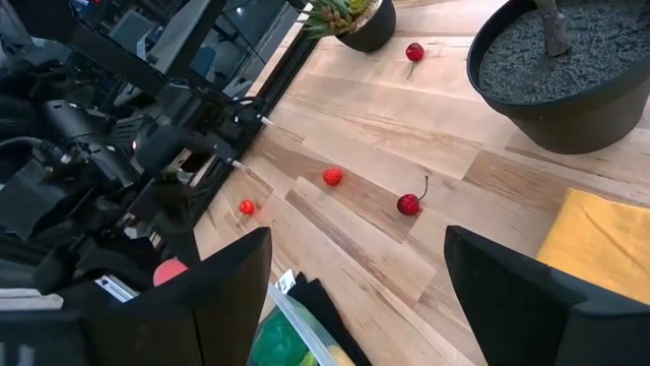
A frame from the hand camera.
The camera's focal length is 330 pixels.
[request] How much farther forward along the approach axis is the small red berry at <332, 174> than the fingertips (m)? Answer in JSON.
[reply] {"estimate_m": 0.320}
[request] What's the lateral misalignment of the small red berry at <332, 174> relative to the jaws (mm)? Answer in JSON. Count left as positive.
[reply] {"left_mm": 11}
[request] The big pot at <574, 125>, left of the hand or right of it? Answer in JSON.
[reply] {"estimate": "right"}
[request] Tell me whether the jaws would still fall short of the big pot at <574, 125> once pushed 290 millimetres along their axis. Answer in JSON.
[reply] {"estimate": false}
